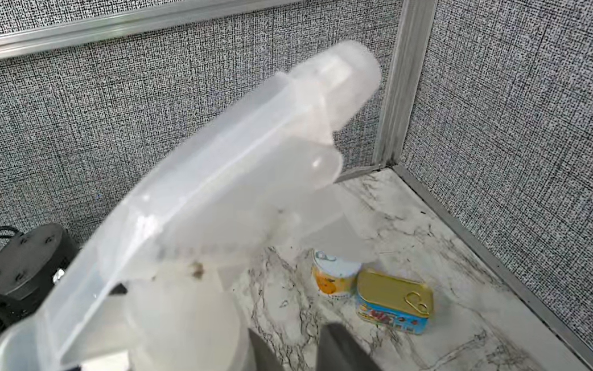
Query: Which is nearest the camera out of the spot at pixel (x=90, y=86) and the spot at pixel (x=581, y=347)? Answer in JSON.
Result: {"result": "spot at pixel (x=90, y=86)"}
Query: Which is nearest the camera out of the spot at pixel (x=558, y=33) and the spot at pixel (x=497, y=159)? Answer in JSON.
Result: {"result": "spot at pixel (x=558, y=33)"}
Query: Which is nearest the camera out of the spot at pixel (x=514, y=89) and the spot at pixel (x=451, y=155)? Answer in JSON.
Result: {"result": "spot at pixel (x=514, y=89)"}
Query: In this picture, how far from the camera is the spot at pixel (x=500, y=308) in millimeters? Answer in JSON.
Result: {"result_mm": 698}
Query: Distance of the spot at pixel (x=581, y=347) relative to the spot at pixel (x=497, y=159) in millimeters? Answer in JSON.
Result: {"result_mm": 256}
Query: In three-dimensional space, how far apart are the spot at pixel (x=500, y=308) and the spot at pixel (x=558, y=33) in millimeters? Answer in JSON.
Result: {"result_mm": 376}
Query: Estimate the distance that separates the spot at pixel (x=451, y=155) and the spot at pixel (x=514, y=89). I need it in millimeters. Answer in JSON.
Result: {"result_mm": 171}
